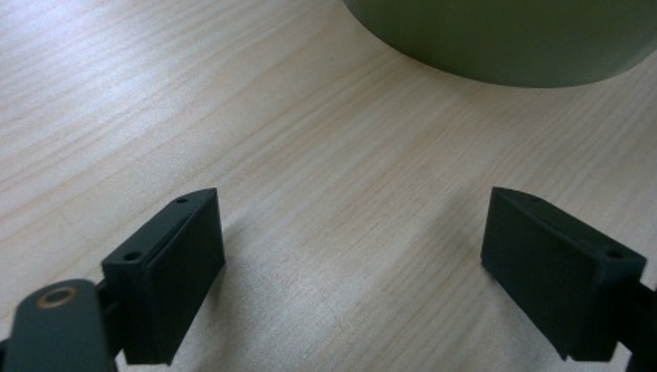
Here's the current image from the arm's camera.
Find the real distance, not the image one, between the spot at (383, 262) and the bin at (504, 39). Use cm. 9.0 cm
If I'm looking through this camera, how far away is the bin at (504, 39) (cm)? 11.8 cm
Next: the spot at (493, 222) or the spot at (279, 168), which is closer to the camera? The spot at (493, 222)
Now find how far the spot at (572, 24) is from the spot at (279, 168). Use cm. 10.7 cm
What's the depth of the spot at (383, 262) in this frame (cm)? 10.2 cm
